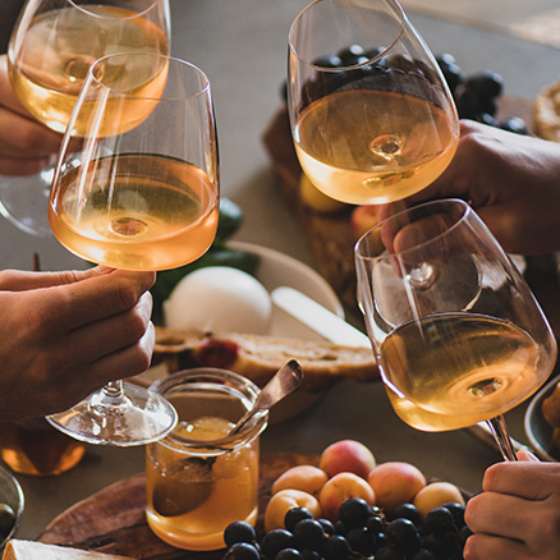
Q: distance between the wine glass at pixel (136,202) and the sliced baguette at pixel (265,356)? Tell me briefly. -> ~11.3 inches
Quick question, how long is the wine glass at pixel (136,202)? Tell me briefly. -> That's around 7.9 inches.
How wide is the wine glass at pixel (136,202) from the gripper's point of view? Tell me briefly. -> Just about 3.4 inches.
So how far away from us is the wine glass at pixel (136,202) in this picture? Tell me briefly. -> Roughly 29.3 inches from the viewpoint.
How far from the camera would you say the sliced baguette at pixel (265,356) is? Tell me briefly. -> Roughly 39.7 inches from the viewpoint.
